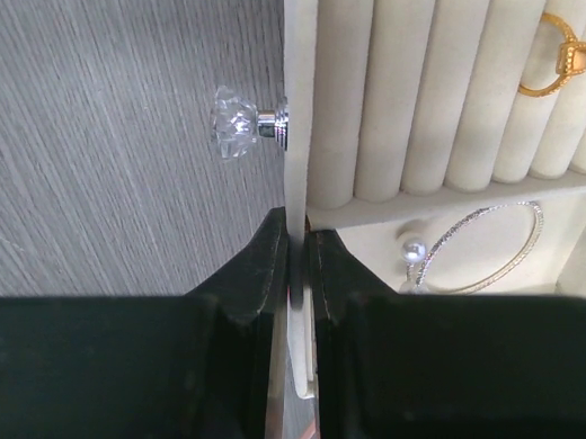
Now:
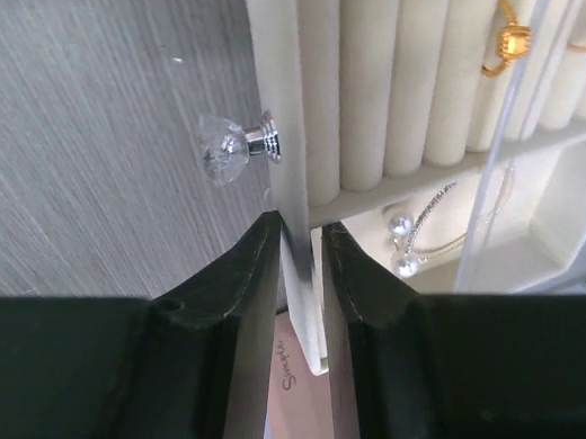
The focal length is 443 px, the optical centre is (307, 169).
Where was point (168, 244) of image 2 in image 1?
hidden
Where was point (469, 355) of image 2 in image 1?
on the gripper
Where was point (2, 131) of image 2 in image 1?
[146, 143]
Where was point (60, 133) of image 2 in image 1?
[192, 150]
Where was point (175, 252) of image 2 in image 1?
hidden
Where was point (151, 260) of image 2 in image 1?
hidden
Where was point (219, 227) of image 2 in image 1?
hidden
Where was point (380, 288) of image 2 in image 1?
on the gripper
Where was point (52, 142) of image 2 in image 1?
[184, 157]
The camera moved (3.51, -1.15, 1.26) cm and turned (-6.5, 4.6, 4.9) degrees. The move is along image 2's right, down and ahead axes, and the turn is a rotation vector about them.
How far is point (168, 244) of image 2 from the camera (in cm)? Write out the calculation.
Match in image 1: hidden, so can't triangulate
Estimated depth ≈ 25.6 cm
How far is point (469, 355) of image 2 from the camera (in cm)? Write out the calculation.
Match in image 1: it moves with the camera, so can't triangulate
Estimated depth ≈ 3.2 cm
